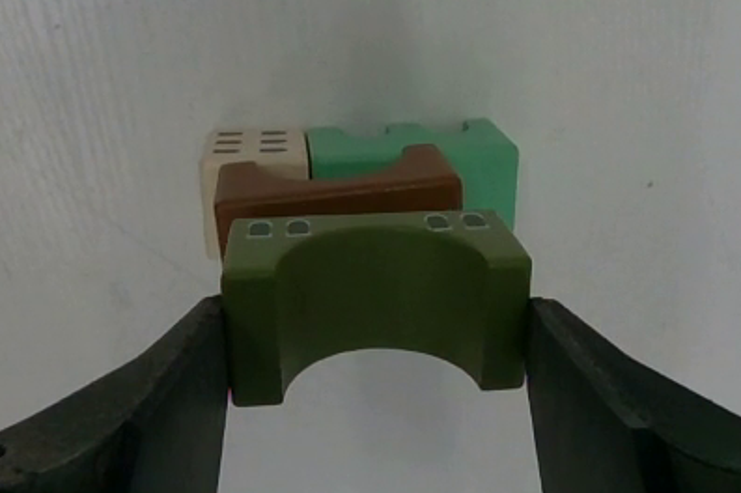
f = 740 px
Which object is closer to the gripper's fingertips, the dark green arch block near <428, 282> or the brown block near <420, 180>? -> The dark green arch block
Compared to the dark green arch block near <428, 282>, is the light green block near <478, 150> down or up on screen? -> Up
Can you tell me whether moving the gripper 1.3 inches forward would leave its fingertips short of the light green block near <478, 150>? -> Yes
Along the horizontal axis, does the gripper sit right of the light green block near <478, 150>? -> No
